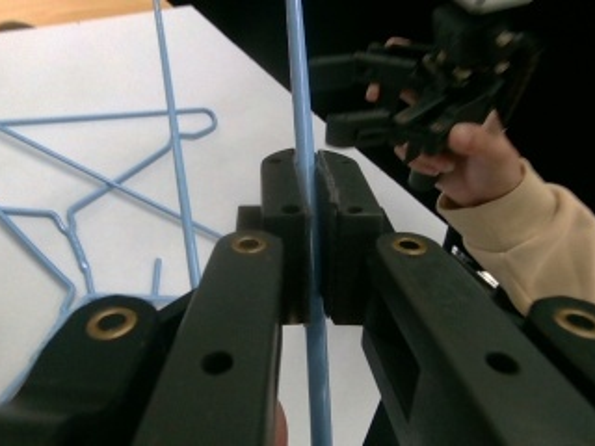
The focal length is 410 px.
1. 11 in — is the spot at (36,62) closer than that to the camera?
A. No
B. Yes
A
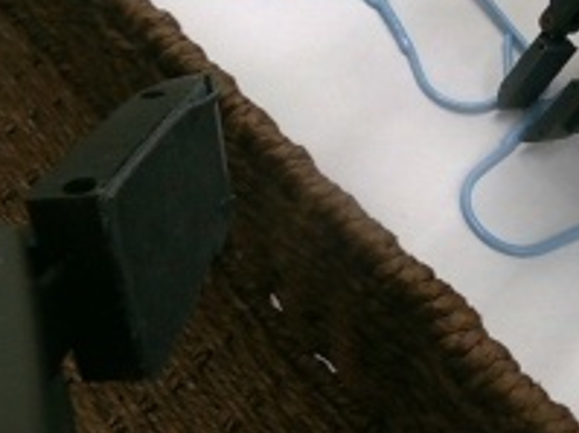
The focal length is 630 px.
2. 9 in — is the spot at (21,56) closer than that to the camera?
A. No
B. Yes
A
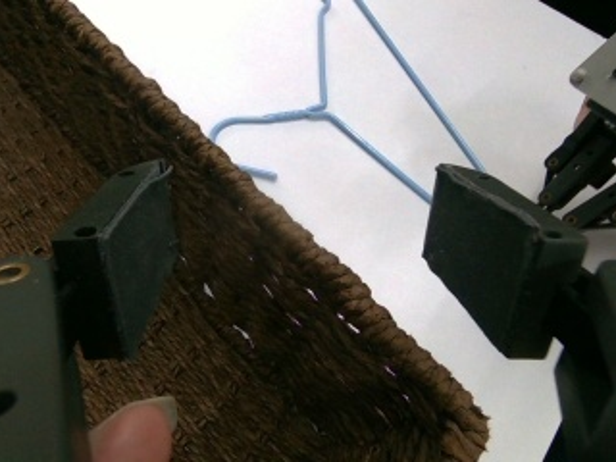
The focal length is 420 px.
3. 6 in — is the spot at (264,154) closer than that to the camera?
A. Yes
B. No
B
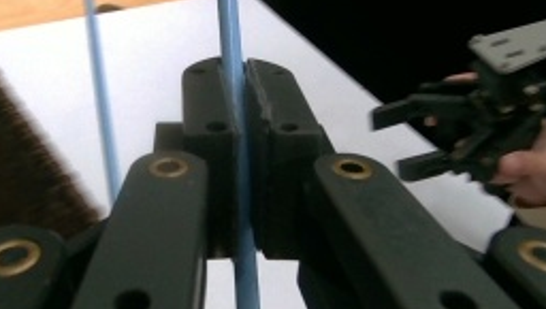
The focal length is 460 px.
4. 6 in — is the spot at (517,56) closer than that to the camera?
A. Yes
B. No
B
